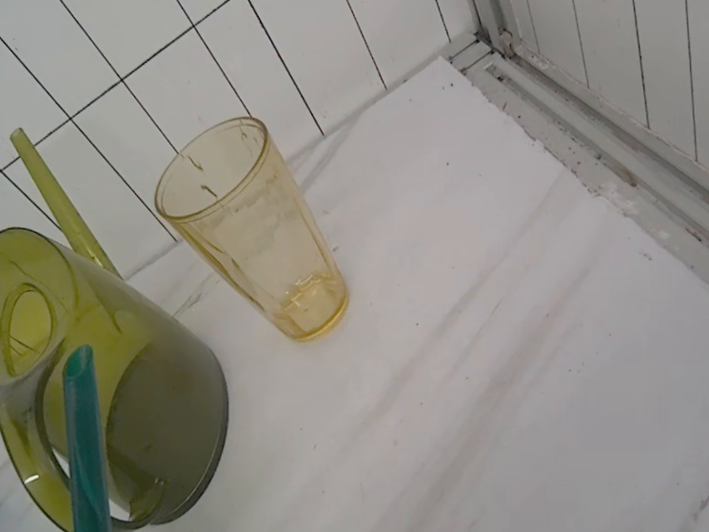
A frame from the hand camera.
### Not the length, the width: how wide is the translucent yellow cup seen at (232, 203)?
7.0 centimetres

